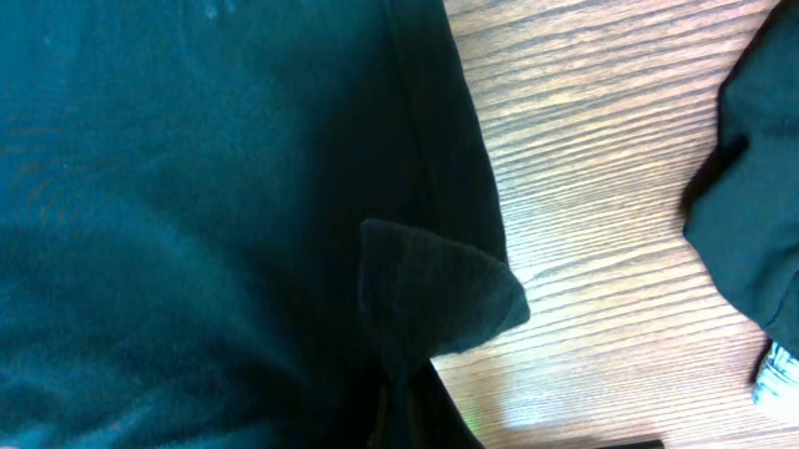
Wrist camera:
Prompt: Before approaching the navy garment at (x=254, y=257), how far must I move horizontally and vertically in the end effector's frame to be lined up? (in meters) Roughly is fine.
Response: left by 0.07 meters; down by 0.03 meters

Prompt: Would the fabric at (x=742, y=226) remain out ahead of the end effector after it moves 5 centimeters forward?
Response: yes

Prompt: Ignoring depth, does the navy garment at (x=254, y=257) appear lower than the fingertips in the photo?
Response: no

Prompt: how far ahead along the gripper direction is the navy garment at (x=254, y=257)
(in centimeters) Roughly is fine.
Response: about 11 centimeters

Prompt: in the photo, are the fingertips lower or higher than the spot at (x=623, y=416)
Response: higher

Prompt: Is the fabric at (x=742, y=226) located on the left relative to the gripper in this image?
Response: no

